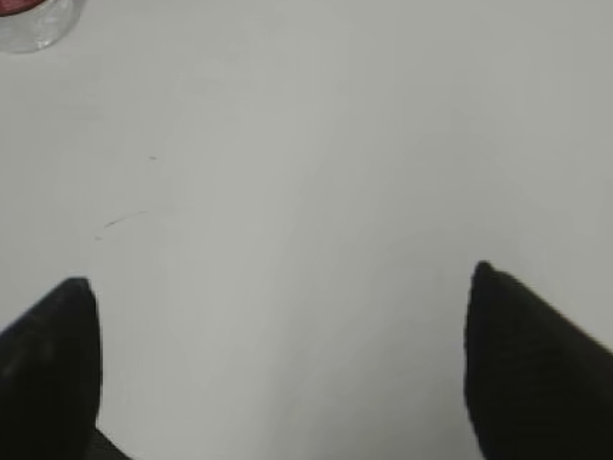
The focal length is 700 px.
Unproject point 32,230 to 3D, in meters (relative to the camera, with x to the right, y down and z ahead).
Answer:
(-0.148, 0.000, 0.378)

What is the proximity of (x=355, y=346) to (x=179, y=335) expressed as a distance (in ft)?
0.28

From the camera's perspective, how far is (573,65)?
428 millimetres

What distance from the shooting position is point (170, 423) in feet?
1.07

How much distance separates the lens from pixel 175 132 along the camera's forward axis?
0.41 metres

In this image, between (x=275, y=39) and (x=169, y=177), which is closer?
(x=169, y=177)

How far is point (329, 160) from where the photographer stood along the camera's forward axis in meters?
0.40

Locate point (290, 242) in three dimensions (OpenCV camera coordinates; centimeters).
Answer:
(-0.8, 0.6, 37.1)

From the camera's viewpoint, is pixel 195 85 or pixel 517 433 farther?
pixel 195 85

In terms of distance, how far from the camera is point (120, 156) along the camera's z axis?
1.317 ft

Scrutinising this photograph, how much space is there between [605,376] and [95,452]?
0.28m

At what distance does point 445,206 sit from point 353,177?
5.2 centimetres

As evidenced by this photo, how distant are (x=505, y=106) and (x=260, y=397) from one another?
22.0 centimetres

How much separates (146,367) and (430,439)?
135 millimetres

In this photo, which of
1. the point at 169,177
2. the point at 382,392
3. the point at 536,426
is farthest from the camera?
the point at 169,177

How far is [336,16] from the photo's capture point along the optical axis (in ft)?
1.49

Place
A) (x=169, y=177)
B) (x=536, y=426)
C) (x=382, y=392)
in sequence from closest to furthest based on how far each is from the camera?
(x=536, y=426), (x=382, y=392), (x=169, y=177)

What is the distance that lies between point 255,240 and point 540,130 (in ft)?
0.58

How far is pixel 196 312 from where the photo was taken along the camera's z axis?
1.157 feet

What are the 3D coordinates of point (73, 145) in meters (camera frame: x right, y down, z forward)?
(-0.137, -0.050, 0.407)

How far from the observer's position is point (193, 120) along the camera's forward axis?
0.41 metres

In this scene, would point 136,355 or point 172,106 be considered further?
point 172,106

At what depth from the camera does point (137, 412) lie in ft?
1.08
